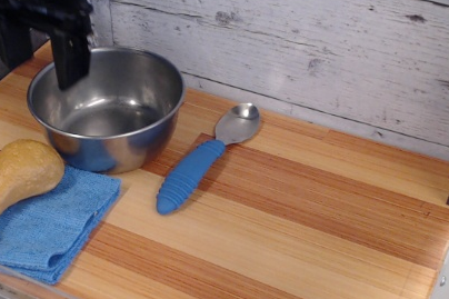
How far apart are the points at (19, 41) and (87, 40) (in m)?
0.081
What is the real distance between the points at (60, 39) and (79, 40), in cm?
1.3
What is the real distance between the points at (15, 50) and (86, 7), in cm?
8.9
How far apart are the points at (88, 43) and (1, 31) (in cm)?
7.7
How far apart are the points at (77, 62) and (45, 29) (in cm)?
3.2
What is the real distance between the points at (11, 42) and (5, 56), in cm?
1.1
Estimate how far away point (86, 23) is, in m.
0.453
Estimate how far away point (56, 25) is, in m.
0.469
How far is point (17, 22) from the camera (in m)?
0.490
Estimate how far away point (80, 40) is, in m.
0.461
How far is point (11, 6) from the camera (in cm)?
48.9
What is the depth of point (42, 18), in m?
0.475
